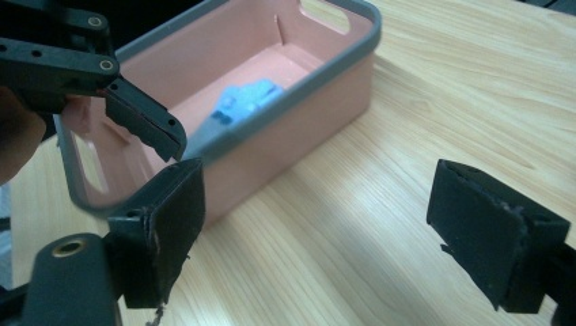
Does the point at x=211, y=231 or the bin at x=306, y=88 sit farther from the camera?
=> the point at x=211, y=231
Estimate the distance from the camera to the point at x=171, y=45.
=> 32.2 cm
How far from the camera would you say the point at x=516, y=57 is?
=> 29.0 cm
The point at x=147, y=173 is how far from the camera?
=> 31.3 cm
please estimate depth for the point at x=181, y=87
=> 35.4 cm
How far is the bin at x=306, y=88 located from the point at x=171, y=45?
=> 19.4 cm
